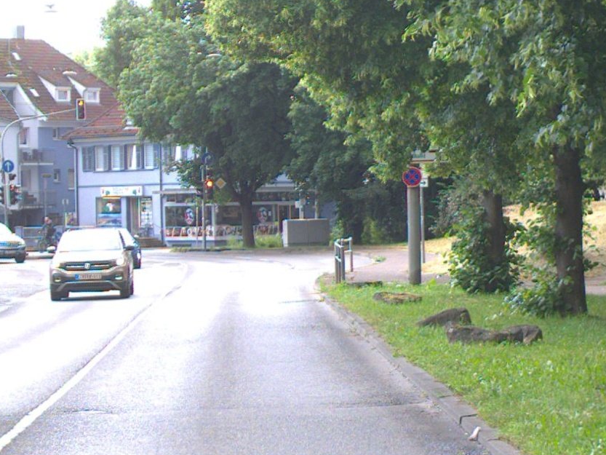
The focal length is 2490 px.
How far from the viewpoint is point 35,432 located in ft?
61.1

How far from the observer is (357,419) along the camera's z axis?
19411 mm

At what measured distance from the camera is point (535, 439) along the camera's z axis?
54.1 feet

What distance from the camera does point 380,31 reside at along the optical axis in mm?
30465

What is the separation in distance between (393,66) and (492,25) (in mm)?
12270

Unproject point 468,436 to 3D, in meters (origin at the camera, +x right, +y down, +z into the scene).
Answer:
(1.19, 1.50, 18.04)

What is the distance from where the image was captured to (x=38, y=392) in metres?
23.5

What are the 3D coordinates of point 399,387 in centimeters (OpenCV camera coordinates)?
(90, 148, 2326)

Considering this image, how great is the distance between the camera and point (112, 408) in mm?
20987

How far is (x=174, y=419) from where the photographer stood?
1946 centimetres

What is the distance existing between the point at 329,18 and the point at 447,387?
9651 millimetres

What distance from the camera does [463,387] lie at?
71.8 ft

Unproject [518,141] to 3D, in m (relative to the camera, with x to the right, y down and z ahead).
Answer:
(3.05, -1.21, 35.35)

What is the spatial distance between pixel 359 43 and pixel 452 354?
7.98 meters

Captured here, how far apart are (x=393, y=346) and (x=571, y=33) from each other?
12.3m

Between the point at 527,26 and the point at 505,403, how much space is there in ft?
9.50

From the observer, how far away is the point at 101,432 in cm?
1857
